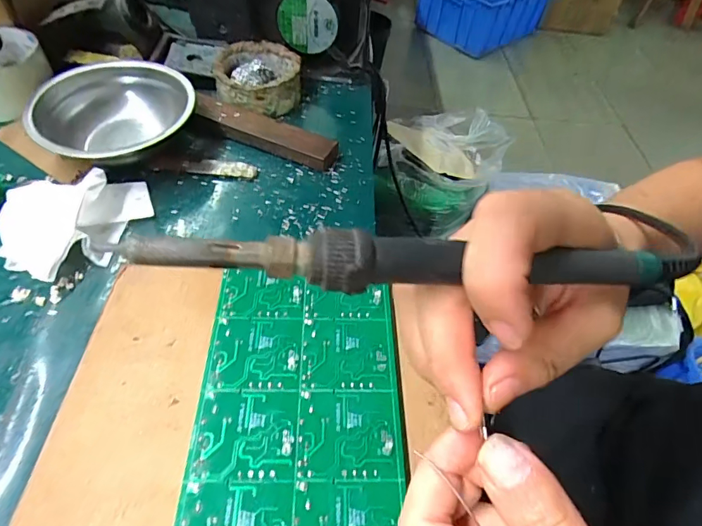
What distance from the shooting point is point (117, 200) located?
0.35m

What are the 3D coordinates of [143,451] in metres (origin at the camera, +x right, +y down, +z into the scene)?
(-0.106, 0.097, 0.227)

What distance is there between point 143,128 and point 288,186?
0.15 metres

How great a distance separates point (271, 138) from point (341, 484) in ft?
0.96

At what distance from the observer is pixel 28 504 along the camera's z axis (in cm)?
20.8

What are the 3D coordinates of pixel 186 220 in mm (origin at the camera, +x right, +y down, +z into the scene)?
(-131, -34, 351)

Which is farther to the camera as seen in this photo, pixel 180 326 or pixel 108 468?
pixel 180 326

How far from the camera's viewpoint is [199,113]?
414 millimetres

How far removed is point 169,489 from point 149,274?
0.14 m

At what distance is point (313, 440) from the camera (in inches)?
8.82

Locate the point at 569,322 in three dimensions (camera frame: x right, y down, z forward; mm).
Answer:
(78, 21, 157)

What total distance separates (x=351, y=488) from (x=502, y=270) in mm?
144

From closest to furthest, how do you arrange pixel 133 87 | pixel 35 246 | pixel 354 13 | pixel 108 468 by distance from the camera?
pixel 108 468, pixel 35 246, pixel 133 87, pixel 354 13

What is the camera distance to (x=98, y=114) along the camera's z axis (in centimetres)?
39.2

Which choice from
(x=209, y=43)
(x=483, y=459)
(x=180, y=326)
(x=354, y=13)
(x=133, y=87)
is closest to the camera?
(x=483, y=459)

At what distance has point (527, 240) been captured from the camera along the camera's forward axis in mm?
124

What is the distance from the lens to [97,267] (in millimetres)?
314

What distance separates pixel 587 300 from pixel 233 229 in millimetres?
265

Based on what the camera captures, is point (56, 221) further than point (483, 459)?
Yes

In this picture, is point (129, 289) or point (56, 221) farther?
point (56, 221)

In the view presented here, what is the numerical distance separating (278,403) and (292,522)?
0.06 metres

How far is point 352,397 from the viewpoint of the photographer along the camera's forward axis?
0.786 ft

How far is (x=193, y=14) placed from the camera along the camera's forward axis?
503 mm
